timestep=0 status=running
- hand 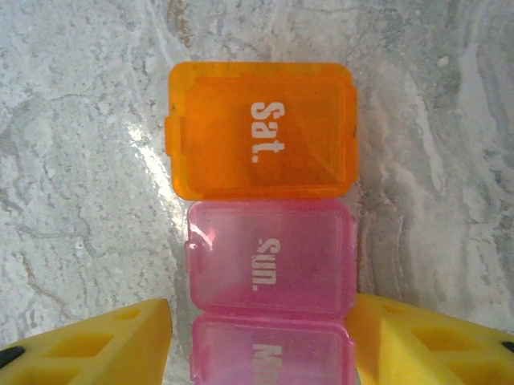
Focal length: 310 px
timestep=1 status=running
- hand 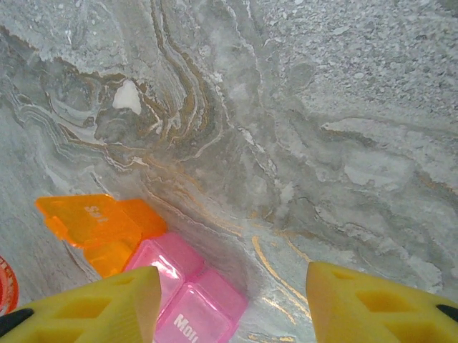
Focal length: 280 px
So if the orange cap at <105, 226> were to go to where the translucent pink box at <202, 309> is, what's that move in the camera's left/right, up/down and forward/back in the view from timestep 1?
right: 3.9cm; down: 3.7cm; forward: 0.7cm

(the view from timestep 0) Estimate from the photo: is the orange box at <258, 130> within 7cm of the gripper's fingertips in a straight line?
yep

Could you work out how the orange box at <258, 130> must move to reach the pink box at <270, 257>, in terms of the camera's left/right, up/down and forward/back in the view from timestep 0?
right: 0.3cm; down: 3.1cm; forward: 0.3cm

